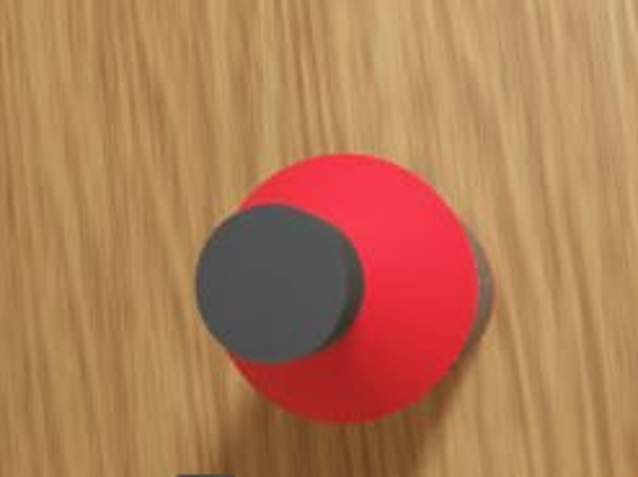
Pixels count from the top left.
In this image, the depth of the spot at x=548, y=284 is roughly 9.9 inches.
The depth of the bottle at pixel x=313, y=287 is 4.9 inches.
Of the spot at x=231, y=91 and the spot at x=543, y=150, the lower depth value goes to the spot at x=543, y=150.
